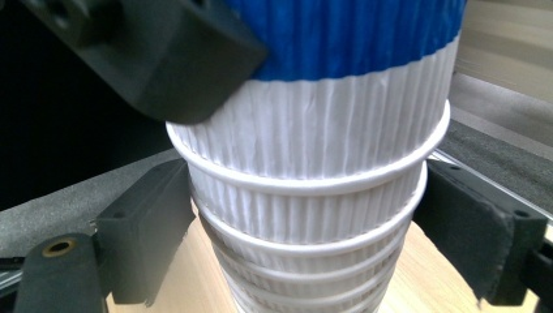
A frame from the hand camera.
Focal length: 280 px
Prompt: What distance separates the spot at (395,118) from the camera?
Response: 5 cm from the camera.

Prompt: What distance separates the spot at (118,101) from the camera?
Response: 119 cm from the camera.

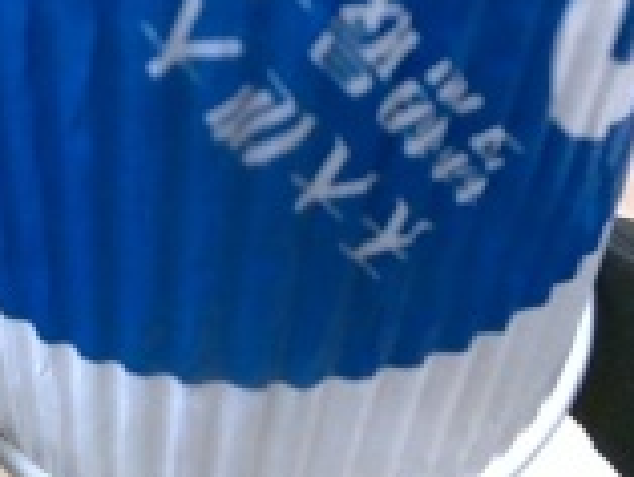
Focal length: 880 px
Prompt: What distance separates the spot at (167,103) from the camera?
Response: 5 cm from the camera.

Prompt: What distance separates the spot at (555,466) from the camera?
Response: 18 cm from the camera.

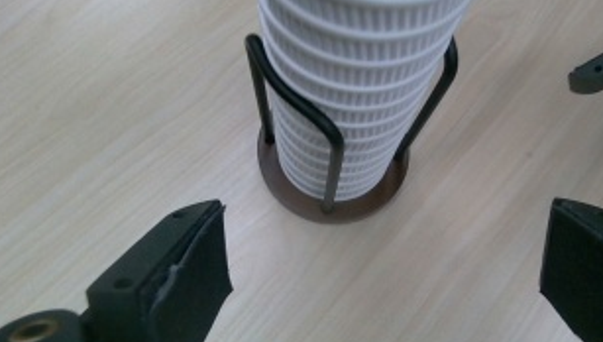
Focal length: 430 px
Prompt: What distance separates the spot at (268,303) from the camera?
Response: 28 cm from the camera.

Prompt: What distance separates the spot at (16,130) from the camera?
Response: 31 cm from the camera.

